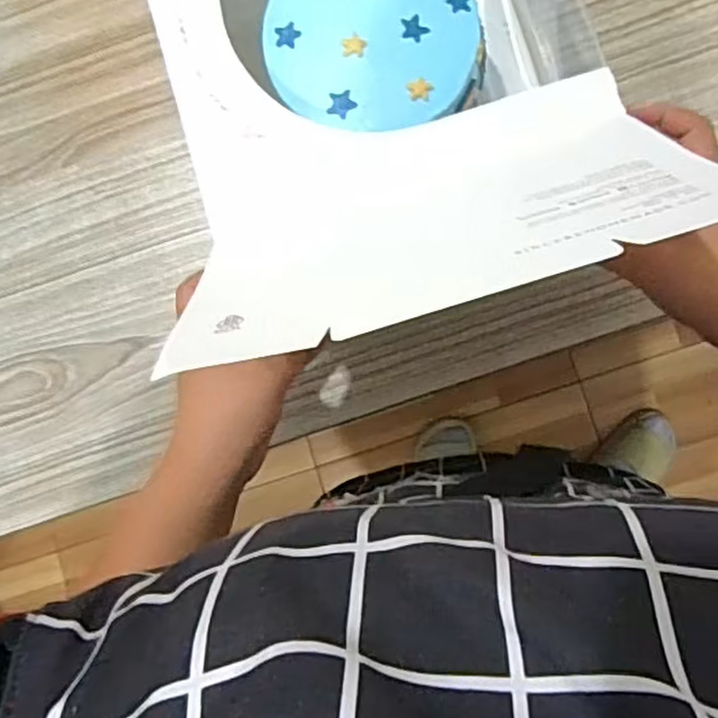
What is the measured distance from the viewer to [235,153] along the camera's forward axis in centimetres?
36.4

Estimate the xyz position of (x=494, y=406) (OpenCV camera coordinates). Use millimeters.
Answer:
(250, 81, 1270)

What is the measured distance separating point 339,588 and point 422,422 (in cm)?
110.6

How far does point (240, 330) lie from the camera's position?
25.4 centimetres

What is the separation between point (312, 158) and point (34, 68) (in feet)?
1.053

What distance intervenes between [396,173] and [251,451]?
0.542 ft

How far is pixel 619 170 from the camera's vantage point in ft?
0.942

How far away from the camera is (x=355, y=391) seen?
1.678 feet

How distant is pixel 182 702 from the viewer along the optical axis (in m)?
0.171

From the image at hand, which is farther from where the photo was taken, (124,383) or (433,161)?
(124,383)

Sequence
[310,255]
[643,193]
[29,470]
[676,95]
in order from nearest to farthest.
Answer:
1. [643,193]
2. [310,255]
3. [676,95]
4. [29,470]

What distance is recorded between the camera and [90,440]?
0.536 m

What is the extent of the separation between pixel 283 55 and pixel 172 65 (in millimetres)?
72

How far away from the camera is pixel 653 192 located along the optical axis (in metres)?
0.257

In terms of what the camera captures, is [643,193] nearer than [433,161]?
Yes

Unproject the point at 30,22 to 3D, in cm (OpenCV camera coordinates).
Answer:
(-25.6, -26.6, 55.3)

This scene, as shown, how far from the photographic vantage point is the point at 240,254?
331 mm

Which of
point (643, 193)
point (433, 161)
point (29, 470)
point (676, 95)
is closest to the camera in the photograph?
point (643, 193)

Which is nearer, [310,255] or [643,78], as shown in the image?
[310,255]

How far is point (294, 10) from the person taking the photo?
41.3cm

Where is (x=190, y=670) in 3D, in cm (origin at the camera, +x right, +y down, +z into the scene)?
(-3.9, 7.2, 17.5)

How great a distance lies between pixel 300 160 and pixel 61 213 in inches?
10.54

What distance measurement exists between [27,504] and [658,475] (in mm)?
1017
